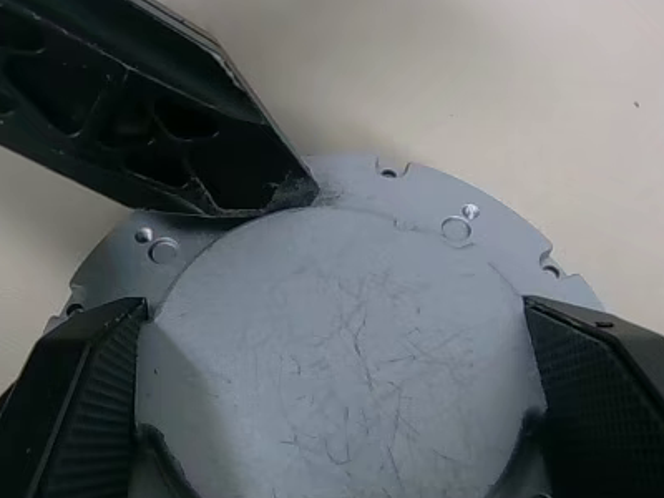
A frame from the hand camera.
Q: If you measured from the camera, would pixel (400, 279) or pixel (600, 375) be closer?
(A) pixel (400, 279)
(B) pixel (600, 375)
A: B
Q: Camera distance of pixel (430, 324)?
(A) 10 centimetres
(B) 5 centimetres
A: A
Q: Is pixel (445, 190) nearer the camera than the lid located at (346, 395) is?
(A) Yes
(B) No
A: B
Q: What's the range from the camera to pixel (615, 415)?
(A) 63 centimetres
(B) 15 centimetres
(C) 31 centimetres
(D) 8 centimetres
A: D
